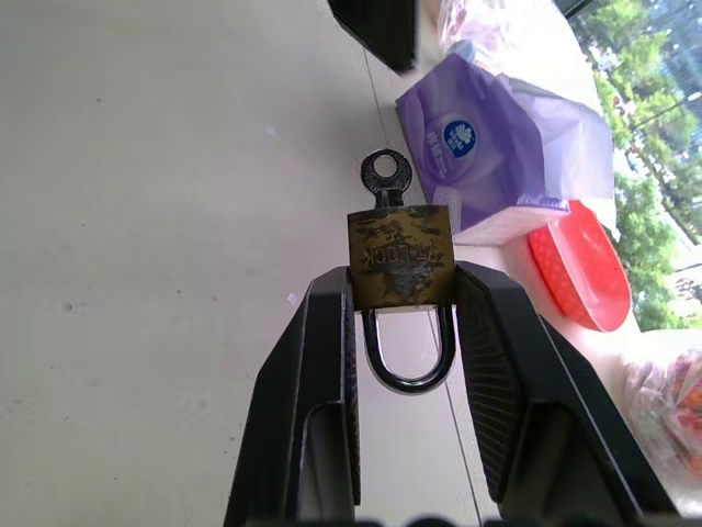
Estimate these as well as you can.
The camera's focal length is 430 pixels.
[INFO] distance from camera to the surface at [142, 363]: 158 mm
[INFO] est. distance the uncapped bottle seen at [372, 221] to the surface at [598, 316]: Not in frame
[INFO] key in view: Yes
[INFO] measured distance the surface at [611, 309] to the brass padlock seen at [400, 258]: 411 mm
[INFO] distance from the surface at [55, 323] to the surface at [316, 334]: 119 mm
